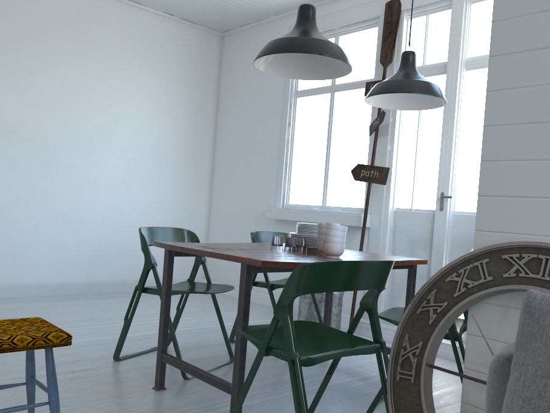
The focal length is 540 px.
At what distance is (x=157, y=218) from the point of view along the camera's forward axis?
7.19m

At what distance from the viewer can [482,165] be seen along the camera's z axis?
230 cm

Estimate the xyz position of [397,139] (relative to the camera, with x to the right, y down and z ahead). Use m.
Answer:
(1.24, -0.68, 5.50)

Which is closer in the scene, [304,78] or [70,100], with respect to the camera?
[304,78]

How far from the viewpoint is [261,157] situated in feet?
22.9

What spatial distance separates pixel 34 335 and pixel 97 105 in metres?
4.74

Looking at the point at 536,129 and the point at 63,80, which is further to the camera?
the point at 63,80

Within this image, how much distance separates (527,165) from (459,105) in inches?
118

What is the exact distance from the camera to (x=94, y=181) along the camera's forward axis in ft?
21.6

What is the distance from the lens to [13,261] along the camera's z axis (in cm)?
599

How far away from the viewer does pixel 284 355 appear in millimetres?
2339

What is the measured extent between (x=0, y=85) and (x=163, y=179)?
224 cm

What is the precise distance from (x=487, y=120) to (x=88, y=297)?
5.28m

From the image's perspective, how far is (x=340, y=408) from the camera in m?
3.28

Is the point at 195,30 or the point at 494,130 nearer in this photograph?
the point at 494,130

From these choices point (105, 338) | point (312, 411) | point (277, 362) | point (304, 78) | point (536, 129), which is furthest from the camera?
point (105, 338)

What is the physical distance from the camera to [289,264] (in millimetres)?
2770

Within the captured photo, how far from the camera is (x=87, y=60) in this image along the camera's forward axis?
21.2 feet

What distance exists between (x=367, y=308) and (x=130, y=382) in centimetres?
170

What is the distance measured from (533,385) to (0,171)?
229 inches

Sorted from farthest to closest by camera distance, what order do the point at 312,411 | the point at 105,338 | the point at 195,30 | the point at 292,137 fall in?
the point at 195,30 → the point at 292,137 → the point at 105,338 → the point at 312,411

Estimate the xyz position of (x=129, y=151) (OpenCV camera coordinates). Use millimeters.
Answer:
(-1857, -705, 6883)

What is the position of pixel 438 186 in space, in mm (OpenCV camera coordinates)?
(1531, -187, 5051)
